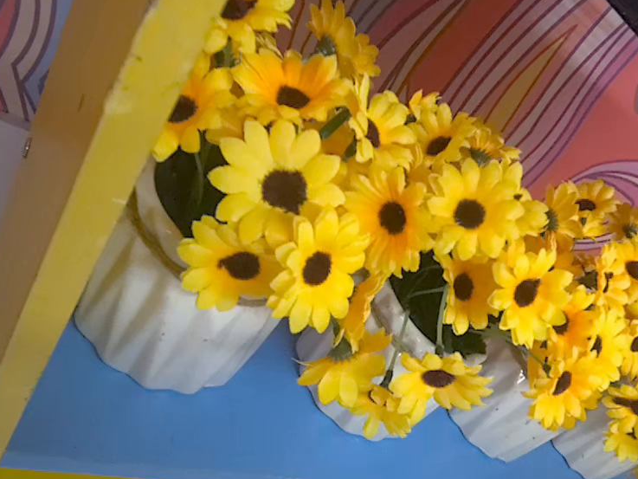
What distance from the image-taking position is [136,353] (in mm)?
264

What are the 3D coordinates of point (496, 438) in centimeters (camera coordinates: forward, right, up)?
(37.0, 12.1, -12.7)

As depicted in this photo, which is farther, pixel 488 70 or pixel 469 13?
pixel 488 70

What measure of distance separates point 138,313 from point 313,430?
0.118 m

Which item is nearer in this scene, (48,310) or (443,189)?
(48,310)

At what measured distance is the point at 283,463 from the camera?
291 millimetres

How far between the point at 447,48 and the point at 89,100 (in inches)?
19.37

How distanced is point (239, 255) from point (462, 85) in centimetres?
48.5

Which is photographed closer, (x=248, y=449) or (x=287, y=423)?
(x=248, y=449)

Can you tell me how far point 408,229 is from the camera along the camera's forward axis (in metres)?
0.211

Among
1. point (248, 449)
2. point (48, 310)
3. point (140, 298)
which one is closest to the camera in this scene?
point (48, 310)

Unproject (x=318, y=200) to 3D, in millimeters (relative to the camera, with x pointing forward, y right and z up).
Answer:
(192, 1, 11)

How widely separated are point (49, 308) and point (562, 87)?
1.982ft

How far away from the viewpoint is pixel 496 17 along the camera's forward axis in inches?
22.69

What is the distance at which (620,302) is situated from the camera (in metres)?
0.276

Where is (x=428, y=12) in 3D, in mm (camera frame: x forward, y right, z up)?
(565, 107, 194)

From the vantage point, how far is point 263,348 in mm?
331

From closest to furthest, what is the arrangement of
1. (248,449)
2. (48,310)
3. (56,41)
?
(48,310) < (248,449) < (56,41)

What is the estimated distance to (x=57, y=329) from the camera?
182 mm

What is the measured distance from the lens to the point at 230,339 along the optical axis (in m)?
0.259

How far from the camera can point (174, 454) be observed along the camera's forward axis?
0.866ft

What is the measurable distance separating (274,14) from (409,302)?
0.144m

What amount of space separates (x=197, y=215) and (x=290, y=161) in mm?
70
